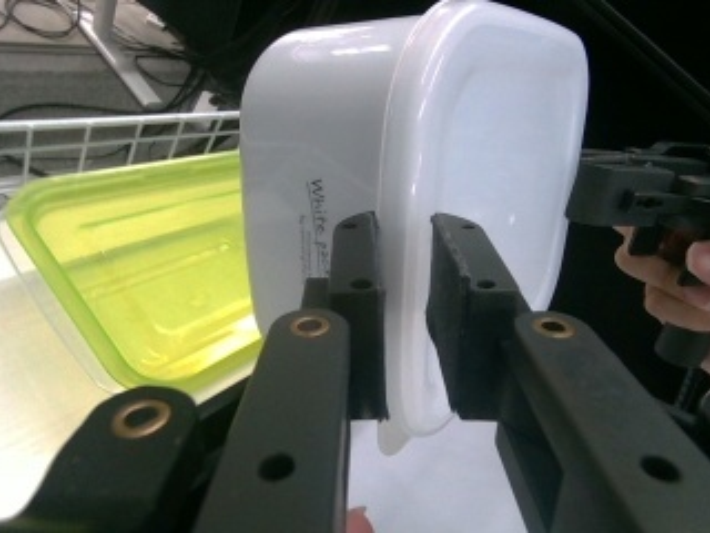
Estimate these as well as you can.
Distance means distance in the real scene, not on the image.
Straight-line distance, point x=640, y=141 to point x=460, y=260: 1250 millimetres.
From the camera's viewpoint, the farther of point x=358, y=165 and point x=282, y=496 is point x=358, y=165.
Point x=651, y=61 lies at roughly 1067 millimetres from the camera.
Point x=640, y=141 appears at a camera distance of 1110 millimetres.
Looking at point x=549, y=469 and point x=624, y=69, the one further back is point x=624, y=69.
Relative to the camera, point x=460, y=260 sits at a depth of 88 millimetres.
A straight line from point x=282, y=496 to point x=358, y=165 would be 98 millimetres long.
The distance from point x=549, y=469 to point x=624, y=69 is 1305 millimetres.
